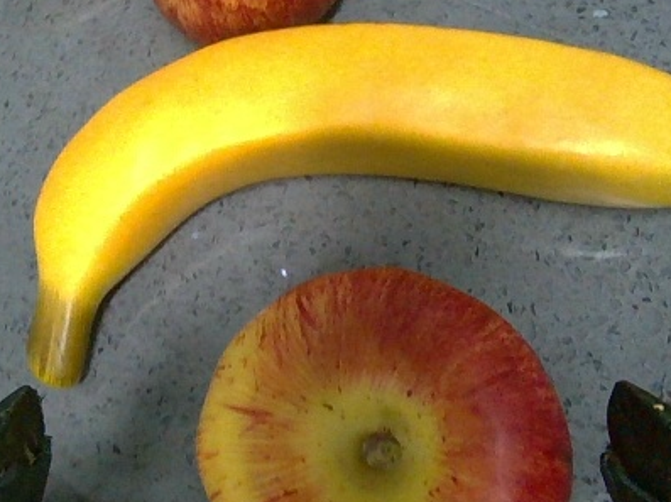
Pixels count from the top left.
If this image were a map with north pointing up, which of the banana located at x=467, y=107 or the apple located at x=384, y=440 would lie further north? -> the banana
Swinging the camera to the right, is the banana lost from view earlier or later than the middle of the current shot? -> later
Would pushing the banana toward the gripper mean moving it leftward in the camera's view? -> yes
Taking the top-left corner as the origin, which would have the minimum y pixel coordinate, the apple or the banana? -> the banana
